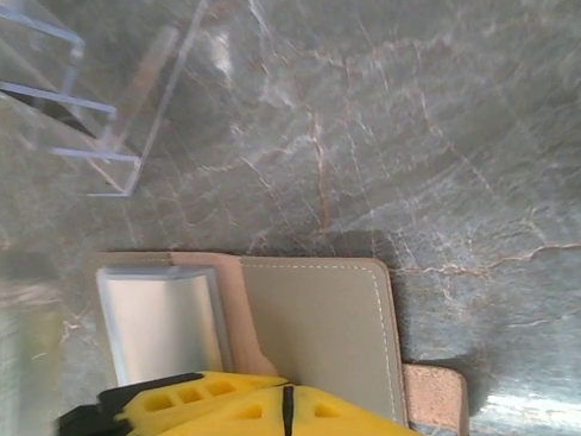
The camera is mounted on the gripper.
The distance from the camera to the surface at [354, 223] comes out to 6.3 inches.
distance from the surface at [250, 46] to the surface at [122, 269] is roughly 4.7 inches
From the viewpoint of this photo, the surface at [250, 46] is 6.6 inches away.
